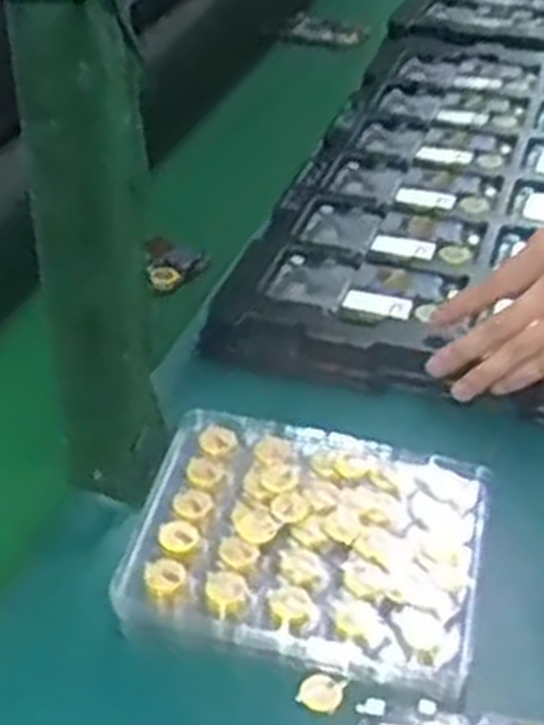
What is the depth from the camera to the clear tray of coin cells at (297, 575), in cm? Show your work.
Edge pixels: (142, 513), (476, 592)
Real size across the view ≈ 17.9 cm
Size in the image = √((476 − 142)² + (592 − 513)²) = 343 px
Focal length ≈ 1150 px
Distance from the camera = focal length × real size ÷ size in the image = 1150 × 17.9 ÷ 343 = 60.0 cm
